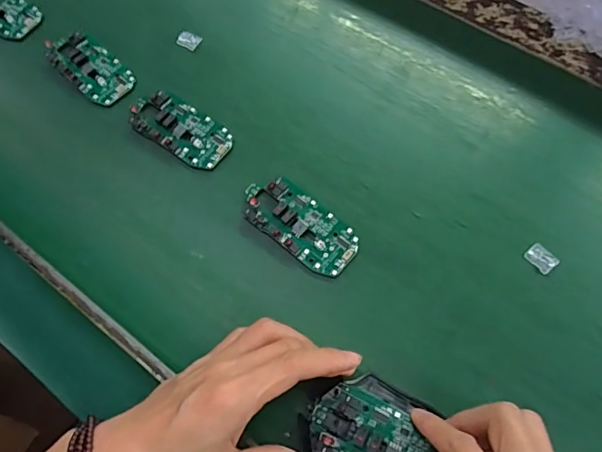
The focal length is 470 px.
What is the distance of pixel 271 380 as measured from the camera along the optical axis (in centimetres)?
25.8

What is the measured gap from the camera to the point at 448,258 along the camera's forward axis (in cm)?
34.8

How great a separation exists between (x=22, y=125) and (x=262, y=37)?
0.761ft

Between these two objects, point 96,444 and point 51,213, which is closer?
point 96,444

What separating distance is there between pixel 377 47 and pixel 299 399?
0.310m

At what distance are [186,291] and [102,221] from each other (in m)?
0.097

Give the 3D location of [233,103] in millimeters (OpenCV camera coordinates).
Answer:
(-59, -107, 407)

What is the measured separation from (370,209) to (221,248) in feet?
0.389

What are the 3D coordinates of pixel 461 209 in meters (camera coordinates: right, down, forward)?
(0.125, -0.013, 0.363)

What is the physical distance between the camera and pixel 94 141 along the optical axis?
0.404 m

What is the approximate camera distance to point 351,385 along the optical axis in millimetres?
307

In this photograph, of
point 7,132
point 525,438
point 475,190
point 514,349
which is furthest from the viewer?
point 7,132

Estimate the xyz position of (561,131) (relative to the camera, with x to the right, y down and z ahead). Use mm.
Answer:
(214, -78, 383)

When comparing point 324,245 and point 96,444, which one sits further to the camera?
point 324,245

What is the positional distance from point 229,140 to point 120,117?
10.3 cm

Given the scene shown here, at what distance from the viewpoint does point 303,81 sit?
41.6 cm

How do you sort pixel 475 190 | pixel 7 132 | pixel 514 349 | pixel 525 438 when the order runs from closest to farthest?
pixel 525 438 → pixel 514 349 → pixel 475 190 → pixel 7 132

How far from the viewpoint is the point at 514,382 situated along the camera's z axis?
315 mm

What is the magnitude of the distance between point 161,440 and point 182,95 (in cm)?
28.4

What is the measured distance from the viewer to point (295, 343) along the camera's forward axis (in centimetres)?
28.7

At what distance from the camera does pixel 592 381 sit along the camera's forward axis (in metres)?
0.312

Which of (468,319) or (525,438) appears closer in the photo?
(525,438)

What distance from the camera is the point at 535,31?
0.420 m
